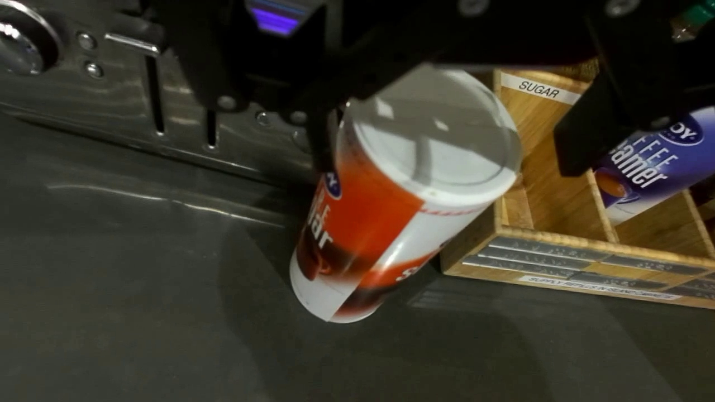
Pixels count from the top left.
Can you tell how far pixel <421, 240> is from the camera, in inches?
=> 8.1 inches
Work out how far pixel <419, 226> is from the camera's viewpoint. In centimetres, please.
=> 19.4 centimetres
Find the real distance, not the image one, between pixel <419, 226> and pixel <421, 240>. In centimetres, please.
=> 1.4 centimetres
